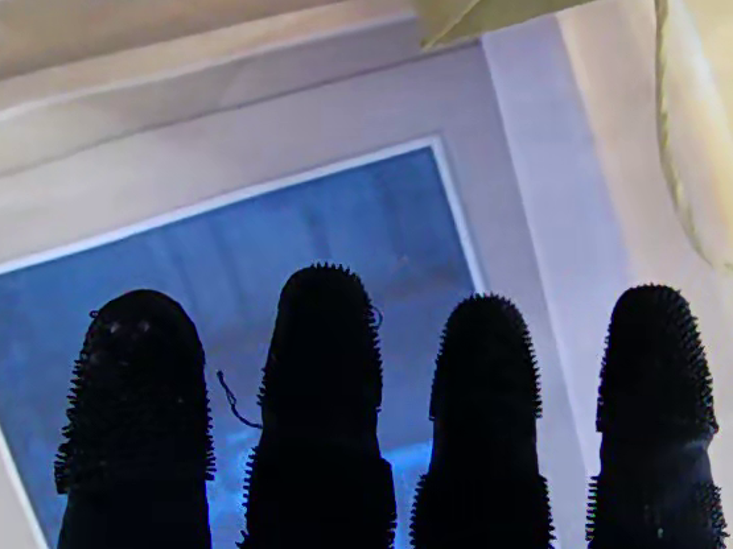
Depth of pixel (61, 205) from the viewer (m)? Leave out the unit. Answer: 0.336
Pixel (535, 27) and pixel (296, 169): distance (m)? Leave out the unit. Answer: 0.122
Compute the depth of pixel (457, 283) in camera coordinates. Answer in m. Leave out the unit. Answer: 0.312
Tell me how far it is between pixel (457, 283) and pixel (289, 177). Answer in m. Leave out the unit. Answer: 0.085
Is the gap between the camera and pixel (296, 169) smaller than 0.23 m? True or false? Answer: False.
